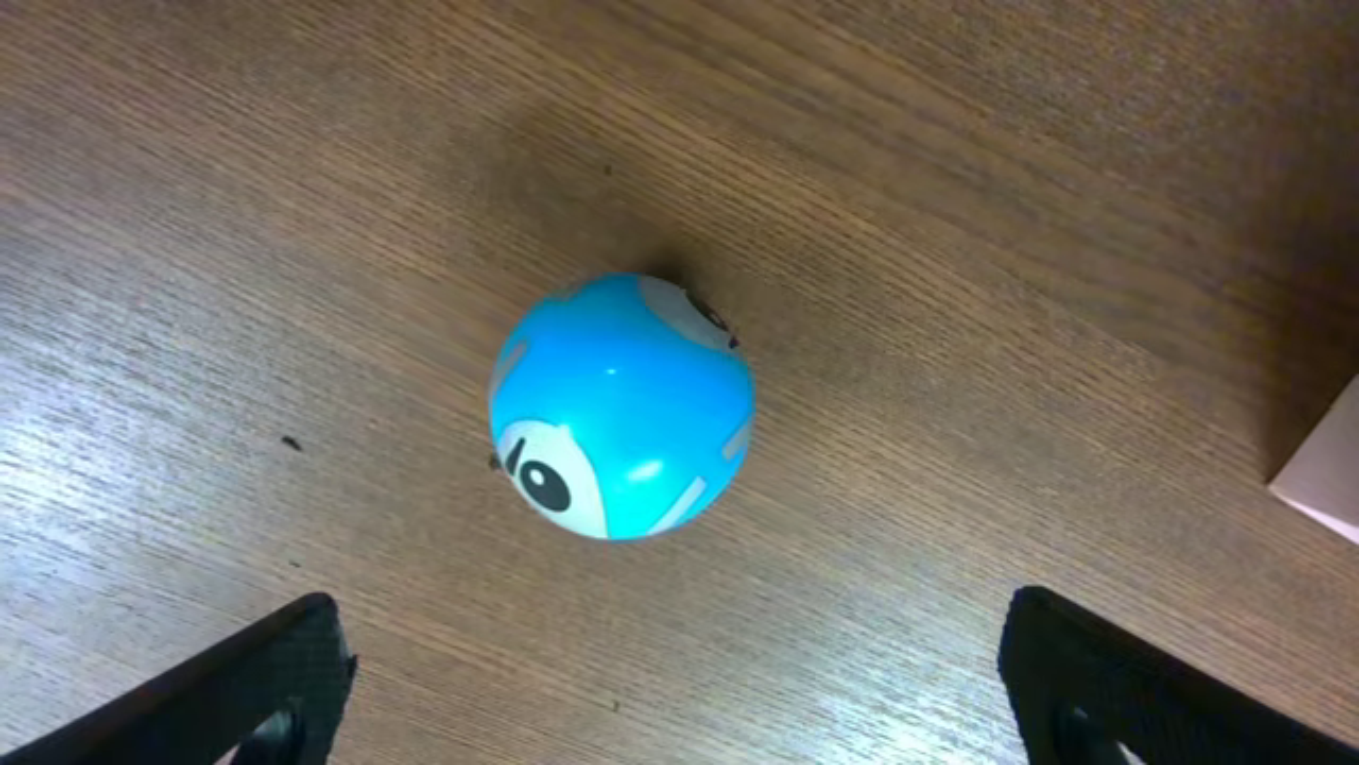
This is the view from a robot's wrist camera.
**Is the blue ball at [618, 404]'s width under 9.4cm? (Y/N)**
Y

**Estimate the camera's range to the blue ball at [618, 404].**
13.7cm

